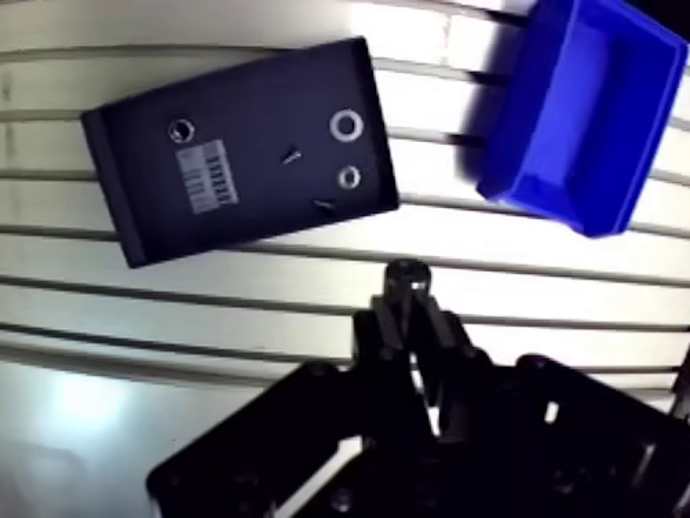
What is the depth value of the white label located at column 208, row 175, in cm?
The white label located at column 208, row 175 sits about 38.3 cm away.
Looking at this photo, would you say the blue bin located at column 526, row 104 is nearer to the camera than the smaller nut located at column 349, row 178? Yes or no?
yes
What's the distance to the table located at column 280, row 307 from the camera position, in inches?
The table located at column 280, row 307 sits about 17.2 in away.
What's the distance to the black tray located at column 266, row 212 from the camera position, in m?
Around 0.396 m.
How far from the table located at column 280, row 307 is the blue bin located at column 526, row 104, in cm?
It's about 25.2 cm.
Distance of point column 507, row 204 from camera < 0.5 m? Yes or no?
yes
